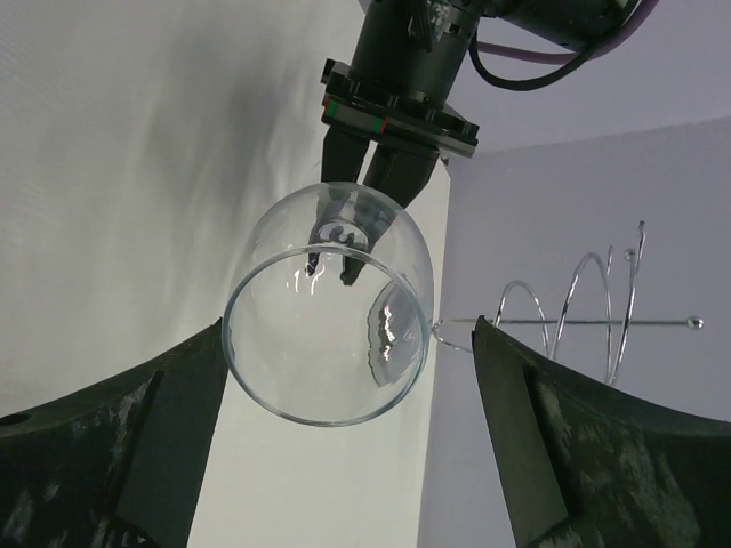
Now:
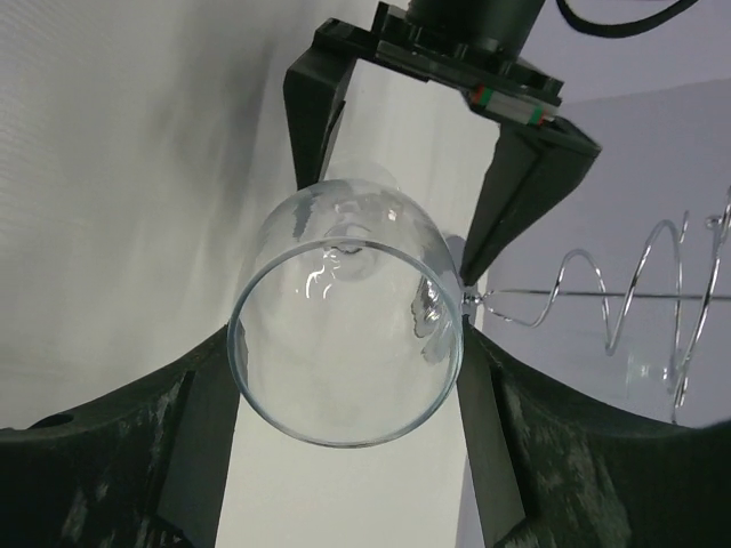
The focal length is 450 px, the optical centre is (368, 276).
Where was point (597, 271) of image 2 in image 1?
[536, 300]
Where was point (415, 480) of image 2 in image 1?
[367, 504]
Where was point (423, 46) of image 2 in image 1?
[360, 97]
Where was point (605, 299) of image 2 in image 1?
[545, 326]
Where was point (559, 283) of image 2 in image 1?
[500, 312]
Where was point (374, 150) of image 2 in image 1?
hidden
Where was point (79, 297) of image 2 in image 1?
[44, 311]
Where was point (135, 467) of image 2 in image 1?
on the gripper
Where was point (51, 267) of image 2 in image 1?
[19, 283]
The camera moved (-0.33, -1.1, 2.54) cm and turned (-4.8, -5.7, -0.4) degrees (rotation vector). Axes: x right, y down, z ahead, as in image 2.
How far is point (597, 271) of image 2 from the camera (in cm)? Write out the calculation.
In image 1: (536, 300)
Lens distortion: small
Corrected for the turn = (536, 300) rotated by (4.8, 5.7, 0.4) degrees = (589, 264)
Parallax in x = 589 - 597 = -8 px, too small to triangulate
Estimated depth ≈ 61.9 cm
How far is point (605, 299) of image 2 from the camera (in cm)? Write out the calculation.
In image 1: (545, 326)
Lens distortion: small
Corrected for the turn = (545, 326) rotated by (4.8, 5.7, 0.4) degrees = (597, 291)
Parallax in x = 597 - 605 = -8 px, too small to triangulate
Estimated depth ≈ 61.3 cm
